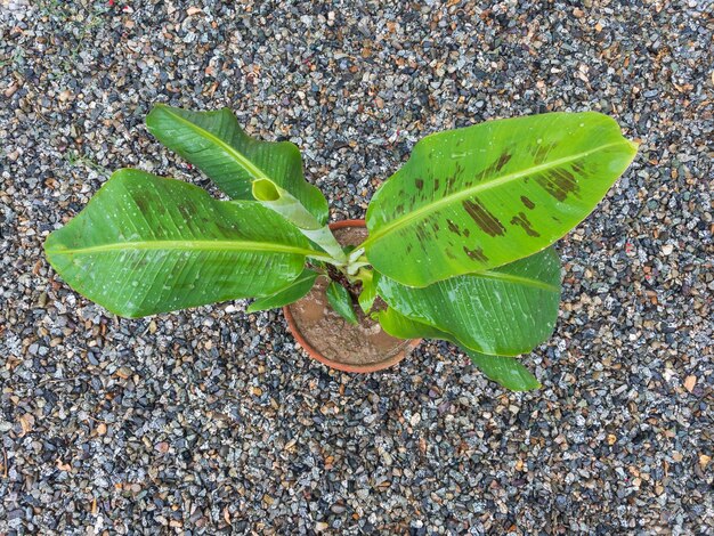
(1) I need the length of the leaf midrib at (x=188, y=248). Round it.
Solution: 0.4 m.
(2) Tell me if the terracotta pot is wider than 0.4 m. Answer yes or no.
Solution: No.
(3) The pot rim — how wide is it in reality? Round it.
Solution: 0.2 m.
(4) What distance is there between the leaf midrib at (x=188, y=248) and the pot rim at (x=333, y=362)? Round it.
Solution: 0.6 m.
